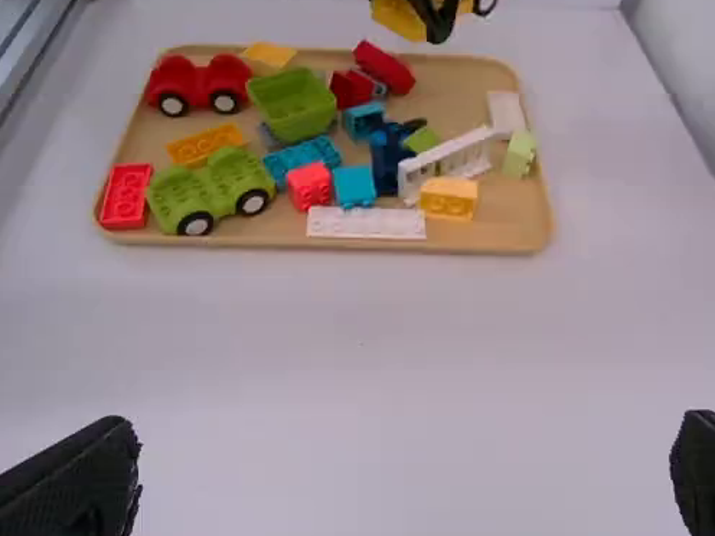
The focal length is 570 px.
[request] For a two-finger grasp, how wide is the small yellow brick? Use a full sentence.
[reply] The small yellow brick is roughly 4.8 cm across.
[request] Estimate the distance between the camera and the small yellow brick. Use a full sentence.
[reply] The camera sees the small yellow brick at a depth of 47.0 cm.
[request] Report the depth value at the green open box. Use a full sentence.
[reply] The green open box sits 52.7 cm from the camera.
